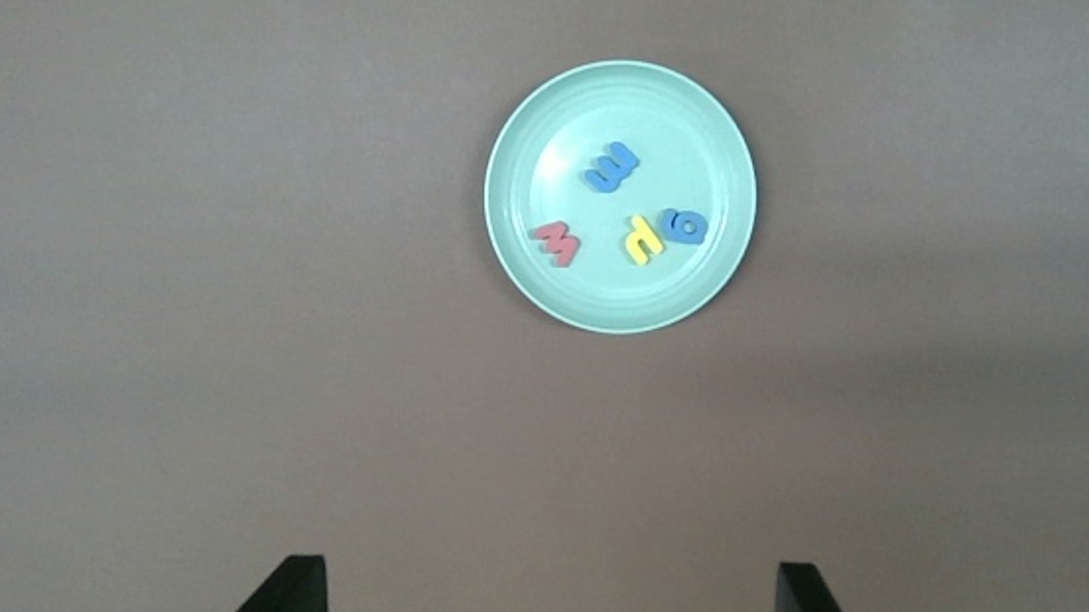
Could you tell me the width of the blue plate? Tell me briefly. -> Probably around 19.9 centimeters.
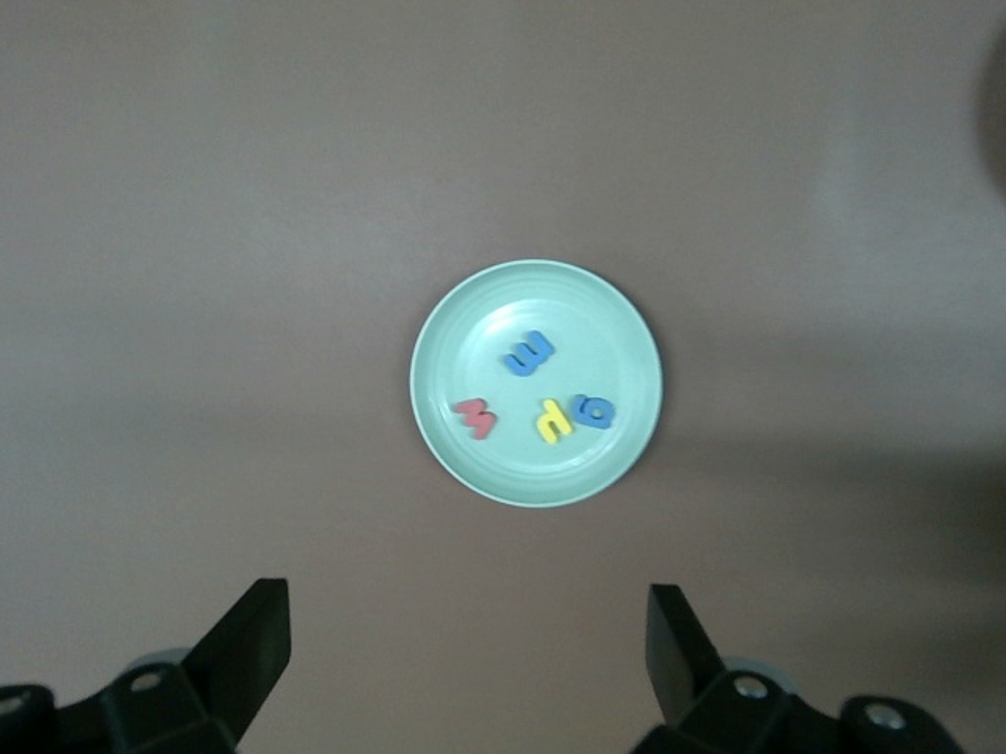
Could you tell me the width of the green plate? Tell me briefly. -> Probably around 20.0 centimeters.
